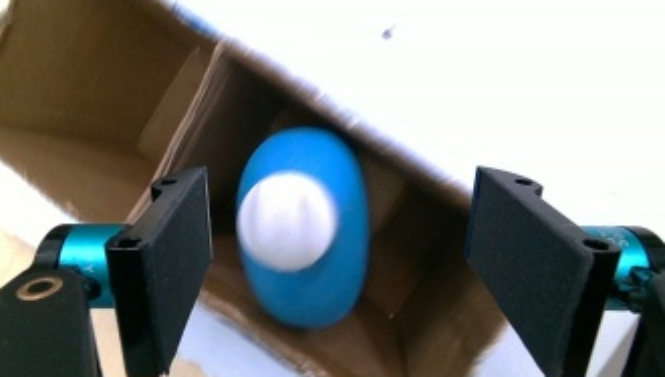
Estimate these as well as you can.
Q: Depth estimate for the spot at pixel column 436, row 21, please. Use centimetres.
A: 32.8 centimetres.
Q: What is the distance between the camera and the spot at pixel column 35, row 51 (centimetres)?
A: 21.2 centimetres.
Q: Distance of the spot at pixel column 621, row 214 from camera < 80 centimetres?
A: Yes.
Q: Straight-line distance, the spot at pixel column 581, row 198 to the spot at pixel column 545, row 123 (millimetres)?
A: 59 millimetres.
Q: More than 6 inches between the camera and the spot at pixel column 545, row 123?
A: Yes.
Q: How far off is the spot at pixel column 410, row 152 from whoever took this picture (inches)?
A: 13.1 inches.
